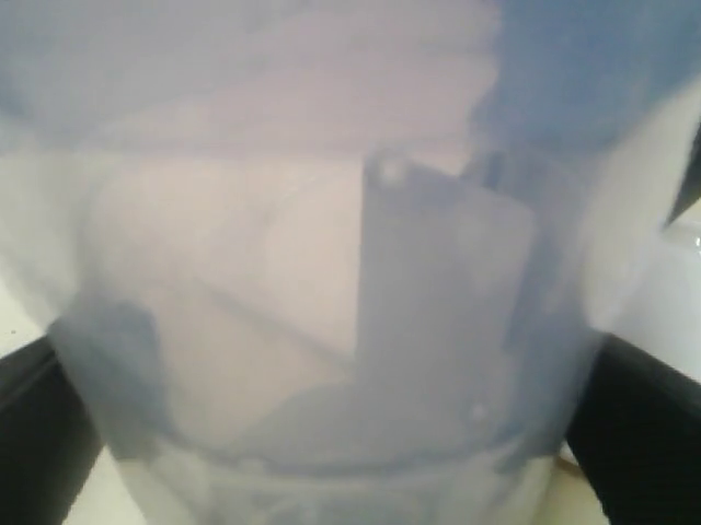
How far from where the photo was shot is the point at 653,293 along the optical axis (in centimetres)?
25.1

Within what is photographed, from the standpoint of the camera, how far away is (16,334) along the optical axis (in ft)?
0.744

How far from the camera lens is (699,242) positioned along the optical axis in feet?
0.934

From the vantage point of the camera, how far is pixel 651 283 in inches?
10.13

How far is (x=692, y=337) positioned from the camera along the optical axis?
0.746 feet

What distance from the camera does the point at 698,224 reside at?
0.301m

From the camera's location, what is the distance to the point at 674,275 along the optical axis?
26.3 centimetres

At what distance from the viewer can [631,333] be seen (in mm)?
230

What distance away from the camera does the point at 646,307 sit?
0.798 feet
